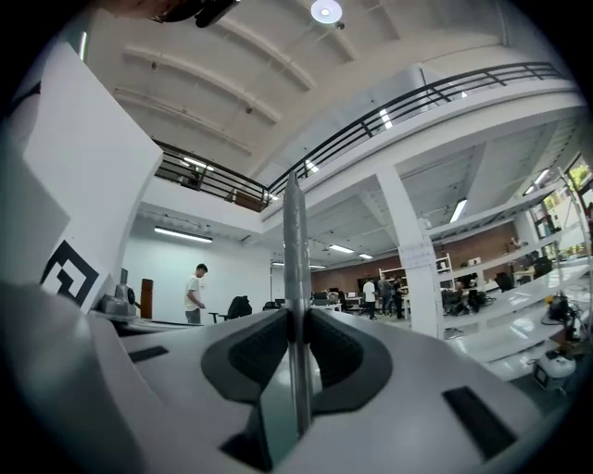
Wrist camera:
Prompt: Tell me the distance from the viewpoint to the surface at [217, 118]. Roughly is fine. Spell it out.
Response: Three hundred eighteen centimetres.

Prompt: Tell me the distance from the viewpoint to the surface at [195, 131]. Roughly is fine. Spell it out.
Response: Three hundred twenty-one centimetres.

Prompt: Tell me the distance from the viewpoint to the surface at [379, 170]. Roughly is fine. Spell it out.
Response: One hundred thirty-seven centimetres.

